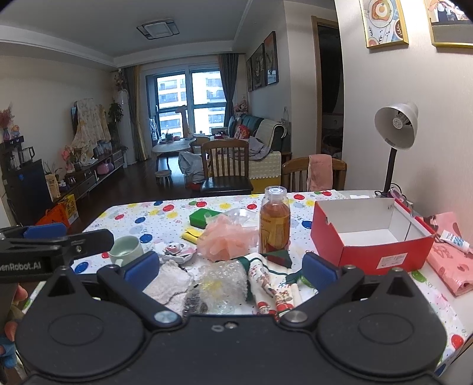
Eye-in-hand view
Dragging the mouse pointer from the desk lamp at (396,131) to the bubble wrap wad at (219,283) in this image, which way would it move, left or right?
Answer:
Left.
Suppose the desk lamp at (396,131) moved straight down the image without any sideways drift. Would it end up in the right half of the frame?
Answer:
Yes.
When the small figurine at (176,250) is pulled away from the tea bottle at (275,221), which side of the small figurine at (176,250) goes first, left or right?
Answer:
Left.
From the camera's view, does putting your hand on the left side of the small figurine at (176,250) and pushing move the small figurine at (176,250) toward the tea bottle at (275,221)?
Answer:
Yes.
